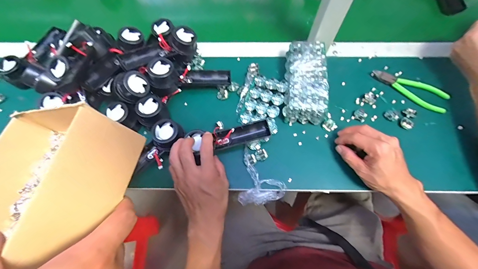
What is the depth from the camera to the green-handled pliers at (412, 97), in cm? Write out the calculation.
Opposite edges: (373, 70), (447, 99)
Actual span across the view ≈ 17.0 cm
Span in the image = √((447 - 373)² + (99 - 70)²) = 79 px
Focal length ≈ 230 px
Depth = focal length × actual span / span in the image = 230 × 17.0 / 79 = 49.5 cm
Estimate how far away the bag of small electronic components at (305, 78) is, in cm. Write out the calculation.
Opposite edges: (309, 41), (304, 124)
Actual span across the view ≈ 17.1 cm
Span in the image = √((309 - 304)² + (124 - 41)²) = 83 px
Depth = focal length × actual span / span in the image = 230 × 17.1 / 83 = 47.4 cm
